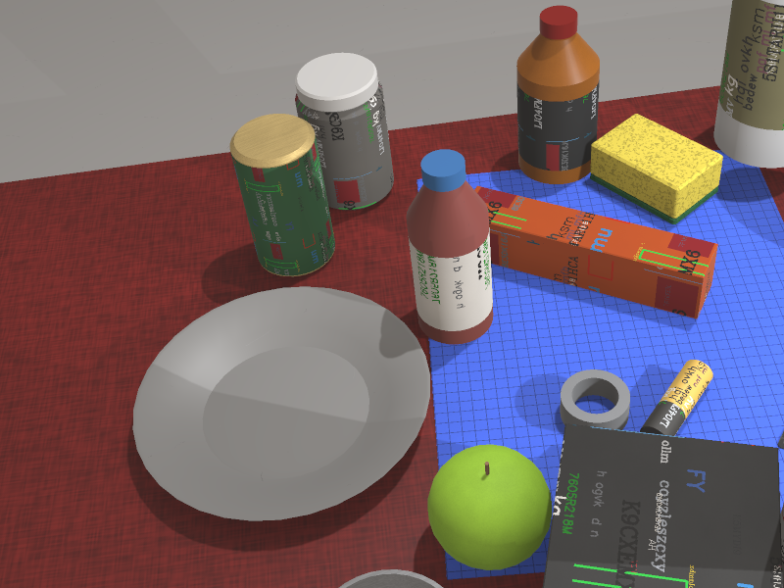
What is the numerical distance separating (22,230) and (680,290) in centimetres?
57.4

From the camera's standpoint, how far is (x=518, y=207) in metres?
0.84

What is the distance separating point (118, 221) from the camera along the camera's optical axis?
952 mm

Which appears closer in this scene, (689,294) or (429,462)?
(429,462)

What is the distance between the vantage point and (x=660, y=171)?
865 mm

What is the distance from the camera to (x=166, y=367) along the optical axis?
0.80 meters

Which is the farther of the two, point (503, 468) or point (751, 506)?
point (503, 468)

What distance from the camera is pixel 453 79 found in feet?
8.70

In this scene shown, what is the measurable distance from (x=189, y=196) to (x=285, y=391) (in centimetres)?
26.4

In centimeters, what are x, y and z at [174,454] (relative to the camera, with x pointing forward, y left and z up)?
(74.3, 15.1, -11.2)

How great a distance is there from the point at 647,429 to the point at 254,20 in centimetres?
246.0

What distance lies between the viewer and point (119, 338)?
849 millimetres

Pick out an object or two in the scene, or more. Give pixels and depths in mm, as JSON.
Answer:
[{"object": "sponge", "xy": [656, 168], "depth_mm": 869}, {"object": "plate", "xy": [281, 404], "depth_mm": 778}]

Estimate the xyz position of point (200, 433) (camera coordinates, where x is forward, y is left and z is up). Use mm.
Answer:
(765, 138, -100)

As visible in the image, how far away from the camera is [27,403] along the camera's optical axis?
80.9 centimetres

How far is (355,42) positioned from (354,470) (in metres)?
2.25

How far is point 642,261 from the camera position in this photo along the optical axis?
2.581 feet

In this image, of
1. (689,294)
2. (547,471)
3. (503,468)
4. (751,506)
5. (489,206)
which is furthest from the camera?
(489,206)
